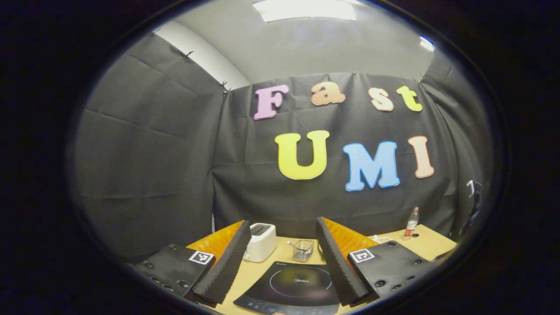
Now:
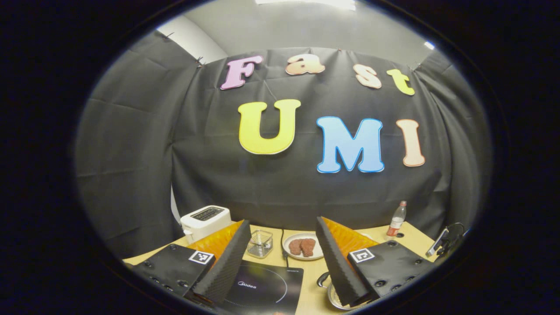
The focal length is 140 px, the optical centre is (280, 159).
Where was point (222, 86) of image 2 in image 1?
[255, 116]
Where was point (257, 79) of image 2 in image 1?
[286, 109]
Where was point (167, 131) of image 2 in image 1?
[206, 157]
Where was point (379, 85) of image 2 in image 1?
[391, 106]
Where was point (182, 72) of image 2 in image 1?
[211, 98]
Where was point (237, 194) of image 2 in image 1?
[278, 213]
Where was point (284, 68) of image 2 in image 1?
[309, 97]
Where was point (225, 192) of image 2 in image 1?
[267, 212]
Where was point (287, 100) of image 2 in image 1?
[318, 131]
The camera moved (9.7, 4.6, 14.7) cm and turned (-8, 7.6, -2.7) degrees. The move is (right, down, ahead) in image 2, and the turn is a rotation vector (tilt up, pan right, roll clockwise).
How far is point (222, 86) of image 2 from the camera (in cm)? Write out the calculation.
In image 1: (255, 116)
Lens distortion: too large to triangulate
Depth by eye ≈ 80.0 cm
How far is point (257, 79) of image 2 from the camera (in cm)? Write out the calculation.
In image 1: (286, 109)
Lens distortion: too large to triangulate
Depth by eye ≈ 76.5 cm
